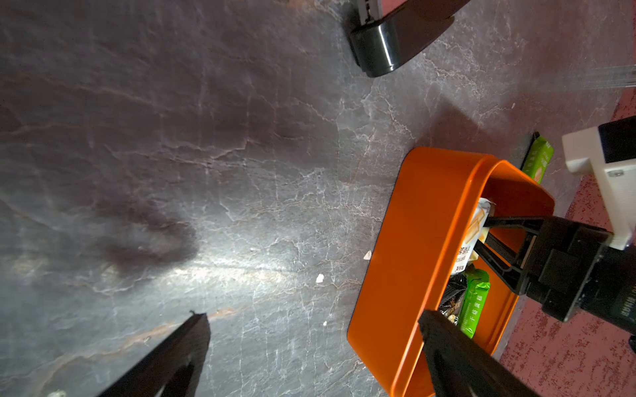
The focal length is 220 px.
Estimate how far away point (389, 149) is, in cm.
17.2
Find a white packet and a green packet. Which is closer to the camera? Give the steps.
White packet: at (480, 217), depth ~ 20.4 cm
Green packet: at (478, 276), depth ~ 24.7 cm
Comparison: 20.4 < 24.7
Answer: white packet
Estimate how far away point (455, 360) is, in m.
0.07
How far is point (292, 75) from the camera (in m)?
0.12
